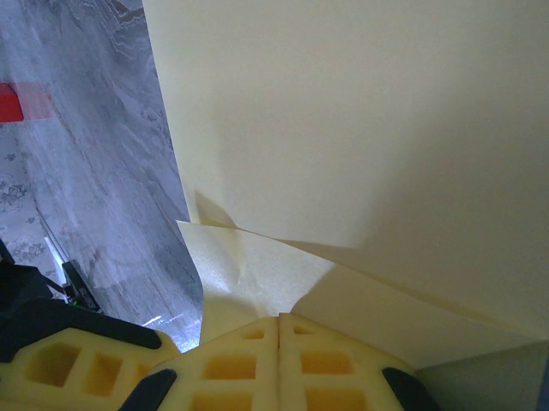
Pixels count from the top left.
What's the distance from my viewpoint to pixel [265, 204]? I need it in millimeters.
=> 84 millimeters
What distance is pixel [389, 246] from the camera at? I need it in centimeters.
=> 6 centimeters
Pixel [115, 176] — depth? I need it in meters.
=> 0.18 meters
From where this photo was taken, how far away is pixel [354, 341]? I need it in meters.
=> 0.07 meters
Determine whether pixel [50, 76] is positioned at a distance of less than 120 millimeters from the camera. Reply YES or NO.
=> NO
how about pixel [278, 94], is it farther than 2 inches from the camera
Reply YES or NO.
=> YES
